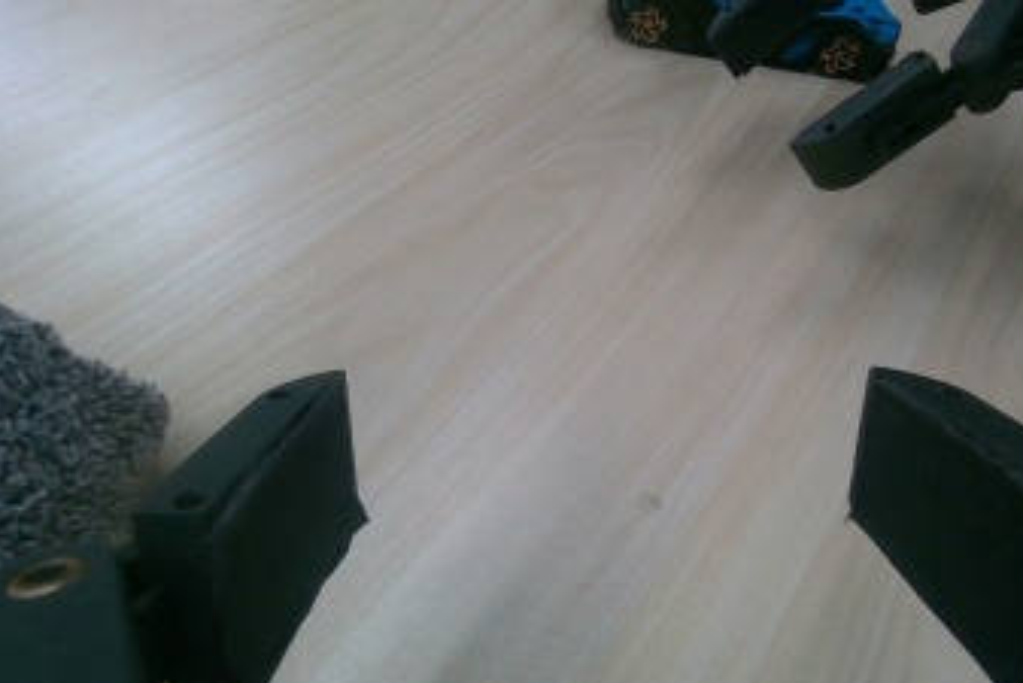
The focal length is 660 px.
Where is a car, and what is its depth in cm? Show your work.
Position in the image: (833, 37)
Endpoints: (626, 40), (897, 40)
Size in pixels = 897 - 626 = 271 px
Physical size: about 12.2 cm
Depth = focal length * physical size / size in pixels = 660 * 12.2 / 271 = 29.7 cm
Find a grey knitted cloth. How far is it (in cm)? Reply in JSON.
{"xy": [28, 426], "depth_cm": 12.1}
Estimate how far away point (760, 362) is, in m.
0.210
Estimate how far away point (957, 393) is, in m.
0.086
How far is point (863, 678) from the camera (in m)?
0.157
